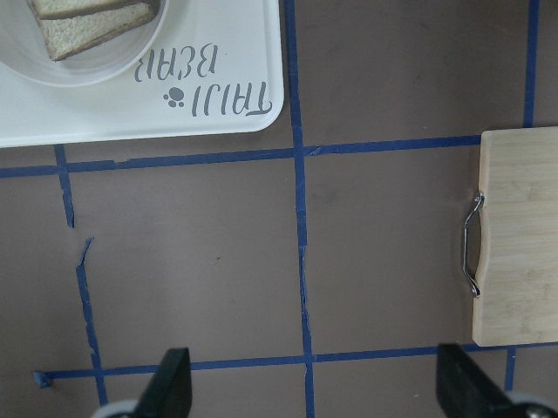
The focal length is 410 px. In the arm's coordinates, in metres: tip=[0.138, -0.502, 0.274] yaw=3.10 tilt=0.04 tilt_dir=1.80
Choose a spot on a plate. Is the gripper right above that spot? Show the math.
Plate: at (23, 56)
Where the gripper would land: (289, 223)
Error right in the picture ≈ -0.259 m
Error up in the picture ≈ 0.176 m
Picture right, in the arm's axes = (cos(yaw), sin(yaw)) = (cos(3.10), sin(3.10)) = (-0.999, 0.042)
Picture up, in the arm's axes = (-sin(yaw), cos(yaw)) = (-0.042, -0.999)
Move = error right × picture right + error up × picture up = -0.259 × (-0.999, 0.042) + 0.176 × (-0.042, -0.999) = (0.251, -0.187) m
Goal = tip + move = (0.138, -0.502) + (0.251, -0.187) = (0.389, -0.689) m
Distance to move = √(0.251² + (-0.187)²) = 0.313 m
Lined up (within 0.02 m)? 0.313 ≥ 0.02, so no
